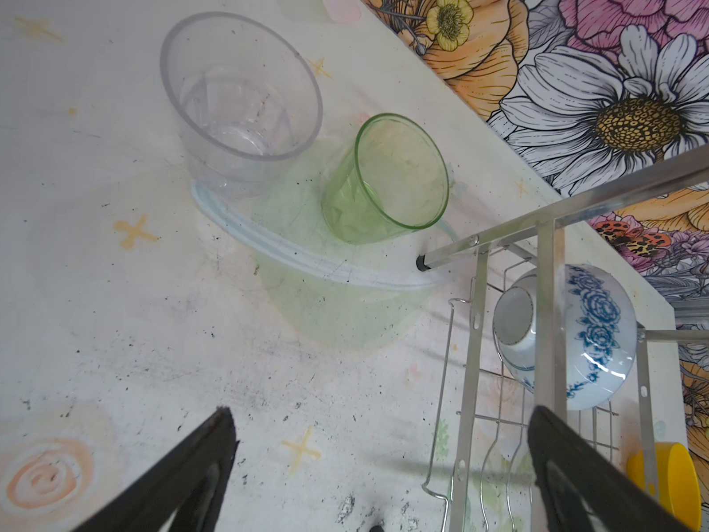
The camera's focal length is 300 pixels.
Q: To drop the blue-and-white bowl located at 599,309 out of the shot soonest, which way should the camera pan, right or left?
A: Left.
Q: Starting at the middle of the photo, does the path to the blue-and-white bowl located at 599,309 head towards or away from the left border?
A: Away from.
